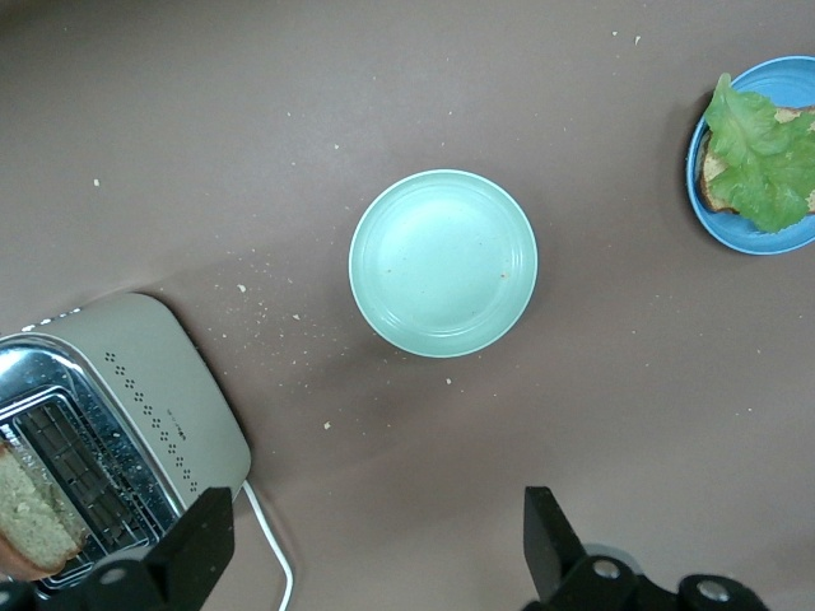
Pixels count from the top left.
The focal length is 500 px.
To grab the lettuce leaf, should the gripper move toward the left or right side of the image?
Right

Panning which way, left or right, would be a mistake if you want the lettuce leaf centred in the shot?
Left

